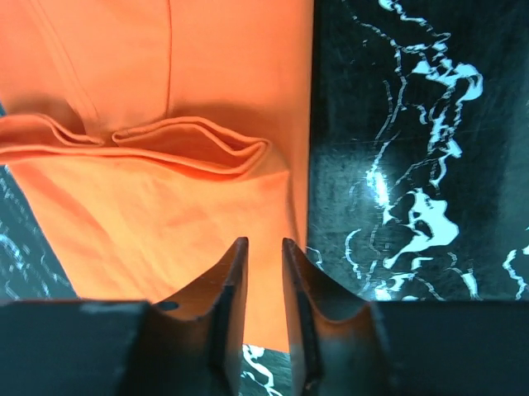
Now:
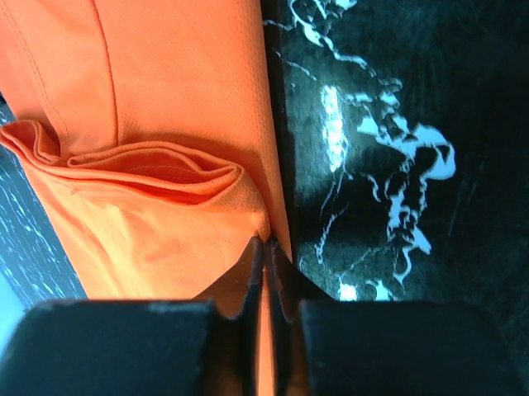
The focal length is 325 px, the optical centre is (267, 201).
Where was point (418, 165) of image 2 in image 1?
[457, 91]
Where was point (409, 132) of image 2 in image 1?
[452, 68]
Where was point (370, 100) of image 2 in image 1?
[425, 48]
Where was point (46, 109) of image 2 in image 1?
[67, 84]
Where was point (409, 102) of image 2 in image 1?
[453, 47]
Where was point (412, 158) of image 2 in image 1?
[452, 87]
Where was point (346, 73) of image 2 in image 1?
[409, 29]
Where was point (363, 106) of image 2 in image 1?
[419, 53]
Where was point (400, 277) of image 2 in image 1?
[436, 181]
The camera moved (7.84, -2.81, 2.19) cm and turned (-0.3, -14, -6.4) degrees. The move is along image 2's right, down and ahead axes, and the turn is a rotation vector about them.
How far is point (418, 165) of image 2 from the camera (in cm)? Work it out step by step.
In image 1: (457, 91)
Lens distortion: small
Without the rotation = (457, 91) rotated by (0.3, 14, 6.4) degrees = (600, 97)
Parallax in x = 600 − 418 = 182 px
Pixels from centre = 600 − 267 = 333 px
Depth = (focal length × move right − pixels from centre × move ahead) ÷ parallax = (325 × 7.84 − 333 × 2.19) ÷ 182 = (2548 − 729.27) ÷ 182 = 1818.73 ÷ 182 = 10.0 cm
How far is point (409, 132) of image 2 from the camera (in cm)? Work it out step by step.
In image 1: (452, 68)
Lens distortion: small
Without the rotation = (452, 68) rotated by (0.3, 14, 6.4) degrees = (596, 69)
Parallax in x = 596 − 409 = 187 px
Pixels from centre = 596 − 267 = 329 px
Depth = (focal length × move right − pixels from centre × move ahead) ÷ parallax = (325 × 7.84 − 329 × 2.19) ÷ 187 = (2548 − 720.51) ÷ 187 = 1827.49 ÷ 187 = 9.8 cm
